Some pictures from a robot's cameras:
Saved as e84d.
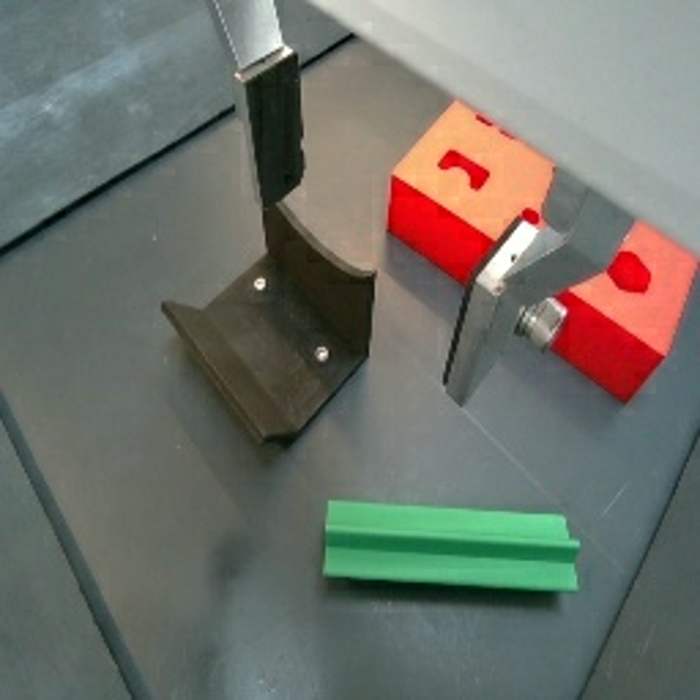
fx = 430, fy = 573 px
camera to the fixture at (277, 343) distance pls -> 13.4 inches.
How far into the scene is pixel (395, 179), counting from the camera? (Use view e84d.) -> 14.5 inches.
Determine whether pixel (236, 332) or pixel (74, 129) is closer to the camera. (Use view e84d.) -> Pixel (236, 332).
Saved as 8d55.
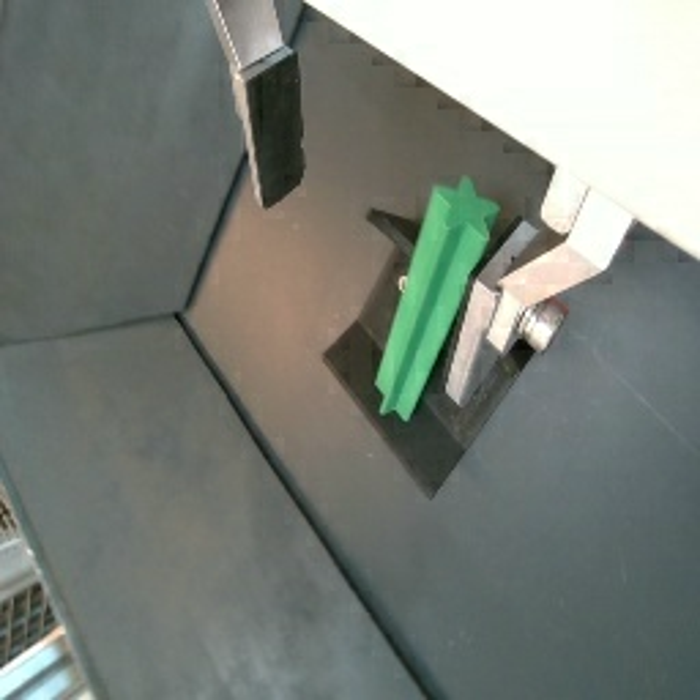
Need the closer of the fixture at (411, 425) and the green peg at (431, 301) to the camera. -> The green peg.
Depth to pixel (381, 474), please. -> 14.8 inches.
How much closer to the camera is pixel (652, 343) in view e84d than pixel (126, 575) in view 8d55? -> 3.8 inches.
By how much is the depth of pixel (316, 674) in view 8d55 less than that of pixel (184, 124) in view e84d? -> 3.6 inches.
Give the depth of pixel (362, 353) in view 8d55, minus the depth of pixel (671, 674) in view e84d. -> 5.2 inches.
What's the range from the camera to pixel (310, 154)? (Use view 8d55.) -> 15.0 inches.
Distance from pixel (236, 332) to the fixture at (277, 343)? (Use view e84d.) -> 1.4 inches.
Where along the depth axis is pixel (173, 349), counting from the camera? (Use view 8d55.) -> 18.6 inches.
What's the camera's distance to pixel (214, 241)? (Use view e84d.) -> 15.6 inches.
